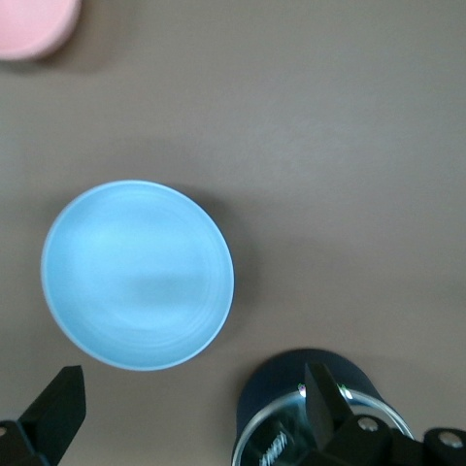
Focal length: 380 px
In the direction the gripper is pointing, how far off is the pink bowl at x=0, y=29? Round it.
22 centimetres.
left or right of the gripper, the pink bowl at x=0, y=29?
Left.
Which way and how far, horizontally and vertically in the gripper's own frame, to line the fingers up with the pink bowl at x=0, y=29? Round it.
Left: 20 centimetres, up: 23 centimetres.
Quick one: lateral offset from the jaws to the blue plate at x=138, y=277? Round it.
Left: 7 centimetres.
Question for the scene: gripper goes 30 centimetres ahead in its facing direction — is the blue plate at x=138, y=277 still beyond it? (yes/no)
No.
